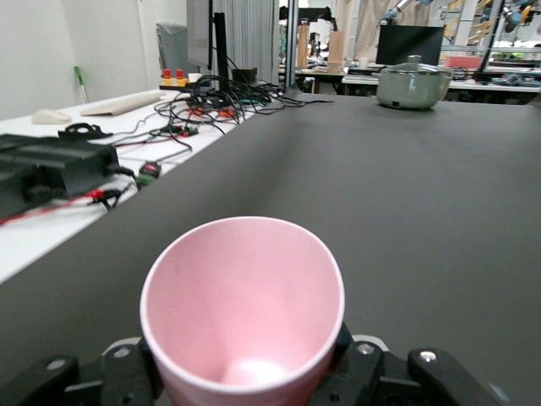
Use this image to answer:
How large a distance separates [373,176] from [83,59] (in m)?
2.707

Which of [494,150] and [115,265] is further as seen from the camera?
[494,150]

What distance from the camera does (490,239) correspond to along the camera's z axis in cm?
41.1

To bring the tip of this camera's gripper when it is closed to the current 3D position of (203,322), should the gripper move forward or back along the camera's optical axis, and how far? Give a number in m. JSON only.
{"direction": "back", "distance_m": 0.022}

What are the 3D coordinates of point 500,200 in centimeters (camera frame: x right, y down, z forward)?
(36.4, -0.9, 51.9)

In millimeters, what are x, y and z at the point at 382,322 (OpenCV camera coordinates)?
(95, 101, 284)

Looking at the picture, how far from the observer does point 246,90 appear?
4.369 feet

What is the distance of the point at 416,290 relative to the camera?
1.059 feet

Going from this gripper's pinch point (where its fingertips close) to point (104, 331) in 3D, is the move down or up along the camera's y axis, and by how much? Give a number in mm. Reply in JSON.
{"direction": "down", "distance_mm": 41}

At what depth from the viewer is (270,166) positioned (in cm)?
64.8

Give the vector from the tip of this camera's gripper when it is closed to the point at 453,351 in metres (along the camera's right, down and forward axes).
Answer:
(0.153, 0.053, 0.093)

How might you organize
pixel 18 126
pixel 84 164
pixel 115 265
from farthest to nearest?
pixel 18 126, pixel 84 164, pixel 115 265

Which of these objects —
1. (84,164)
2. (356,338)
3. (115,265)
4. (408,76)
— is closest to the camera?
(356,338)

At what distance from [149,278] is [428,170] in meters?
0.642

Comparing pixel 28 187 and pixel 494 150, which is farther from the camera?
pixel 494 150

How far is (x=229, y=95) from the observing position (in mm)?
1275

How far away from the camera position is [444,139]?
0.880 m

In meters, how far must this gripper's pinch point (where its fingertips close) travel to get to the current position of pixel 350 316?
0.152

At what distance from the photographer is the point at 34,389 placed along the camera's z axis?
91mm

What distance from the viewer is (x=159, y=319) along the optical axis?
0.115m

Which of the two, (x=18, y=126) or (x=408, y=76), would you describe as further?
(x=408, y=76)

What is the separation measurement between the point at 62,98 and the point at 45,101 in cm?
15.5

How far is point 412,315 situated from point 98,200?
17.27 inches

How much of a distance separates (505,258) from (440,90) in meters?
1.143

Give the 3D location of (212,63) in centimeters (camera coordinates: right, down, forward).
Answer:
(-24.3, -57.1, 130.6)

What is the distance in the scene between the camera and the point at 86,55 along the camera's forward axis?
8.056 ft

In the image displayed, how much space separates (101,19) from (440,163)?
259.0 centimetres
